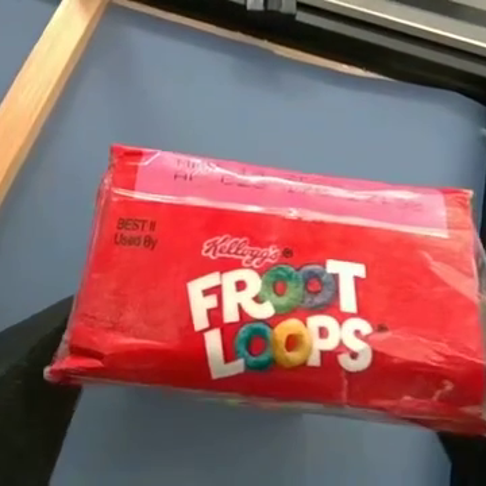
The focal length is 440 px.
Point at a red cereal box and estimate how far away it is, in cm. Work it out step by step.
Position in the image: (280, 282)
Endpoints: (283, 403), (312, 174)
Span in pixels = sqrt((312 - 283)^2 + (403 - 174)^2) = 231 px
True span ≈ 4.0 cm
Distance = focal length * true span / span in pixels = 440 * 4.0 / 231 = 7.6 cm
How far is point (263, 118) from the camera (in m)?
0.230
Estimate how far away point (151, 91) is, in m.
0.233
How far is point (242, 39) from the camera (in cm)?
24.7
